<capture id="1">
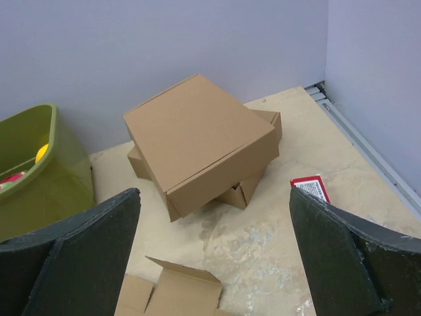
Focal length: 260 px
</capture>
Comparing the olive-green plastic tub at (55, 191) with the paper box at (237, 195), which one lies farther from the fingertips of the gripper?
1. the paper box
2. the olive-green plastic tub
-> 2. the olive-green plastic tub
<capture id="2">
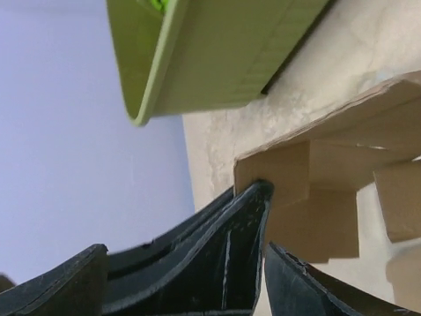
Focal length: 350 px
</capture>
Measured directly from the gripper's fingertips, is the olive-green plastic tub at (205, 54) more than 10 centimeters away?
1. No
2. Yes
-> 2. Yes
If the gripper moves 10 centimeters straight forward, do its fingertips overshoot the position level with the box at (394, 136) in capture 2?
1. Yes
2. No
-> 1. Yes
